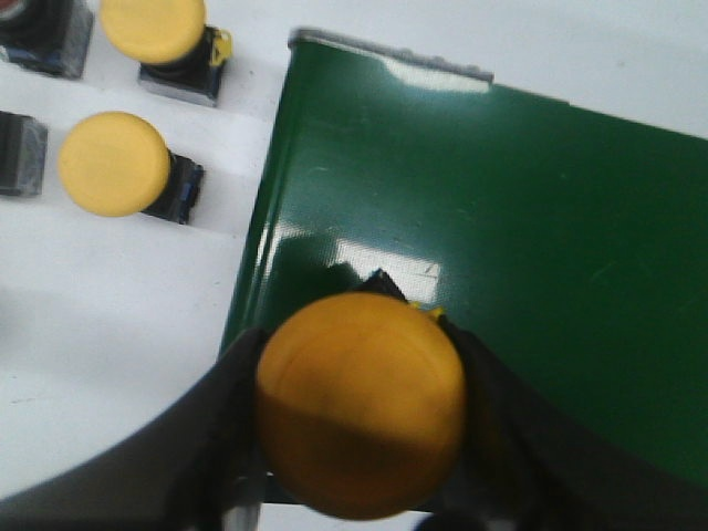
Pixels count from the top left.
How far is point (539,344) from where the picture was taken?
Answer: I'd estimate 21.1 cm.
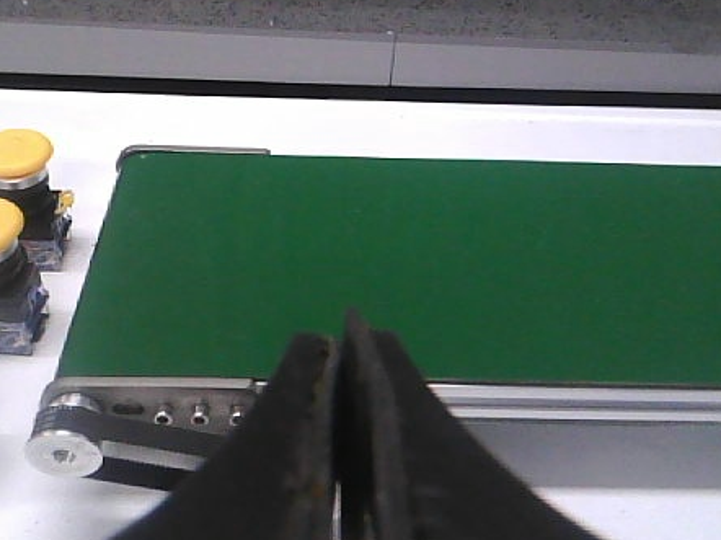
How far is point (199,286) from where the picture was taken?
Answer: I'd estimate 35.4 cm.
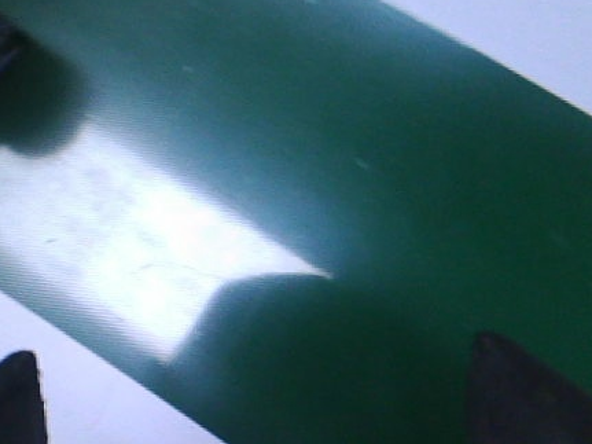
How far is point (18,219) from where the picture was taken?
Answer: I'd estimate 20.6 cm.
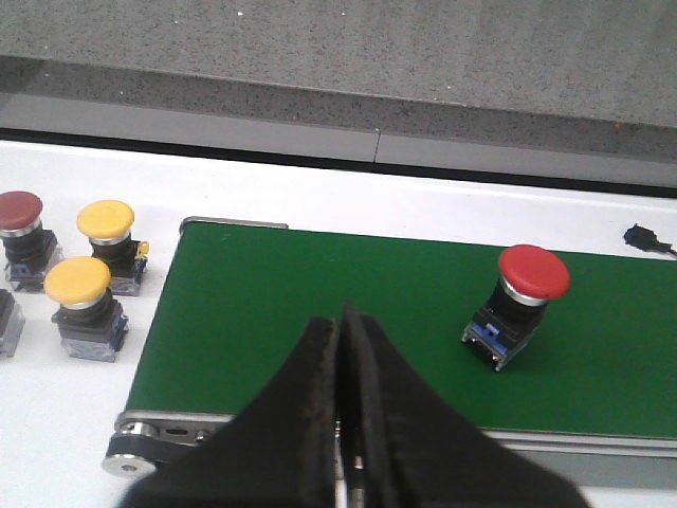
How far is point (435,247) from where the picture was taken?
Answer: I'd estimate 39.9 cm.
